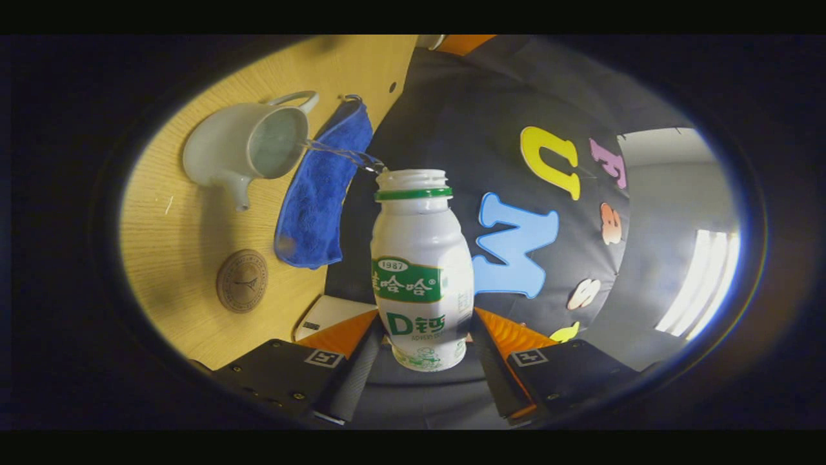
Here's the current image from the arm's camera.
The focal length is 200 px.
To fit around the bottle at x=423, y=265, the fingers should spread 56 millimetres.
